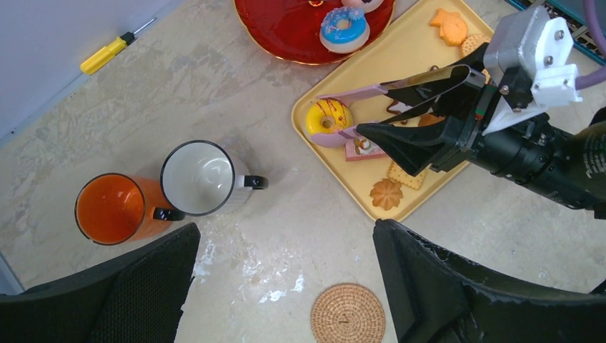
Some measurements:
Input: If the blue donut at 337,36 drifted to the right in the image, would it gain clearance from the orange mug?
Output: yes
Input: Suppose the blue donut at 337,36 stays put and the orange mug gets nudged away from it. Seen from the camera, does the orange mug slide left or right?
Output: left
